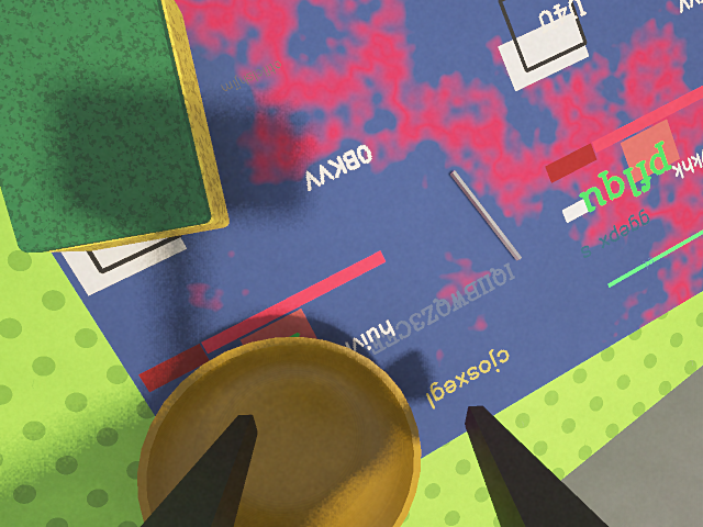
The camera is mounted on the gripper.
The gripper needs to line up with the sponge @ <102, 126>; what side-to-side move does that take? 0.078 metres left
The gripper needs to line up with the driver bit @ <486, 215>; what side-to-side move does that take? 0.060 metres right
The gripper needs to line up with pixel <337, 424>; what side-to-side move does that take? 0.009 metres left
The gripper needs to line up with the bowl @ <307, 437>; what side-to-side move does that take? 0.023 metres left
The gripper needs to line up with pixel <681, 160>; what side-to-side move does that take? 0.168 metres right
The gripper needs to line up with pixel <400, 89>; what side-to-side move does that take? 0.019 metres right
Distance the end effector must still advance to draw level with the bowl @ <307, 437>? roughly 0.013 metres
